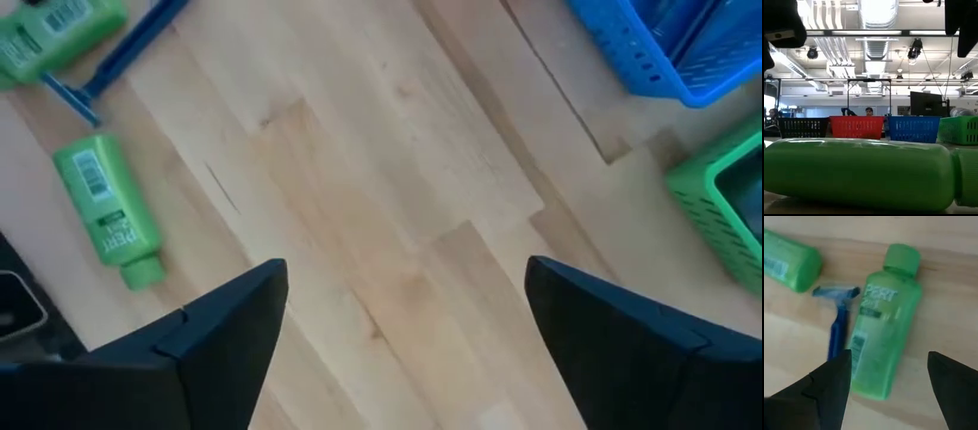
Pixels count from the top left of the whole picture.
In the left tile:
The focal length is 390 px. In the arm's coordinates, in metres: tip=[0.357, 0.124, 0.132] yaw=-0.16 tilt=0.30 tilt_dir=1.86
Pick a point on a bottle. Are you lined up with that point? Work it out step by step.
Bottle: at (113, 209)
Going straight down, the gripper lands at: (427, 225)
Error right in the image ≈ -0.188 m
Error up in the image ≈ 0.010 m
Image right, in the arm's axes = (cos(yaw), sin(yaw)) = (cos(-0.16), sin(-0.16)) = (0.987, -0.159)
Image up, in the arm's axes = (-sin(yaw), cos(yaw)) = (0.159, 0.987)
Move = error right × image right + error up × image up = -0.188 × (0.987, -0.159) + 0.010 × (0.159, 0.987) = (-0.184, 0.040) m
Goal = tip + move = (0.357, 0.124) + (-0.184, 0.040) = (0.173, 0.164) m
Length of the move = √((-0.184)² + 0.040²) = 0.188 m
Lined up (within 0.02 m)? 0.188 ≥ 0.02, so no
